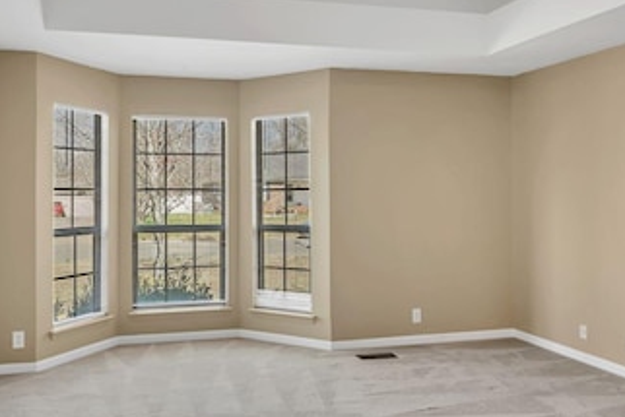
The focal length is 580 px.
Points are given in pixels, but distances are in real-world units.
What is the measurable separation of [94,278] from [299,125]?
7.66 feet

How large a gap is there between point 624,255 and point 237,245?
3.15m

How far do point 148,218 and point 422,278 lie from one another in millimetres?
2587

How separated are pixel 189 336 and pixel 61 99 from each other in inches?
94.9

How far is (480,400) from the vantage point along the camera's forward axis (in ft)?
13.3

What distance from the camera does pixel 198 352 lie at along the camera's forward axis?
4995 millimetres

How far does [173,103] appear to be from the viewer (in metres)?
5.29

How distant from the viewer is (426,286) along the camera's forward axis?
551cm

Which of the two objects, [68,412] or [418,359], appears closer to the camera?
[68,412]

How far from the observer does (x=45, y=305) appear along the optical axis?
4412 mm

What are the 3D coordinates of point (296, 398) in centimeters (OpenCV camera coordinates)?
(-13, 128, 395)

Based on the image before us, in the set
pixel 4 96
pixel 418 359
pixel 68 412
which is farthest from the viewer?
pixel 418 359

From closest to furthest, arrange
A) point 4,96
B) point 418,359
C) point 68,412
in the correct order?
point 68,412
point 4,96
point 418,359

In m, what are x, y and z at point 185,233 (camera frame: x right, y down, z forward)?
(-1.22, 0.24, 5.45)

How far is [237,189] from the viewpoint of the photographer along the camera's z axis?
554cm

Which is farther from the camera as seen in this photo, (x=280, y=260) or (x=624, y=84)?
(x=280, y=260)

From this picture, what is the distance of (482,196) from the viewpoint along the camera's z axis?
18.7 feet

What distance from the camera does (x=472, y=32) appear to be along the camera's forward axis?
476 cm

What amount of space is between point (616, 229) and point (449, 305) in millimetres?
1529

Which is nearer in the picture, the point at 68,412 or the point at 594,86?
the point at 68,412

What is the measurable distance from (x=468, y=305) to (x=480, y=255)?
0.48m

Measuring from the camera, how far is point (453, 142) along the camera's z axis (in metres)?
5.60

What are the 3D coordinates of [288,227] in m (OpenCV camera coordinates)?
(-0.25, 0.18, 5.46)
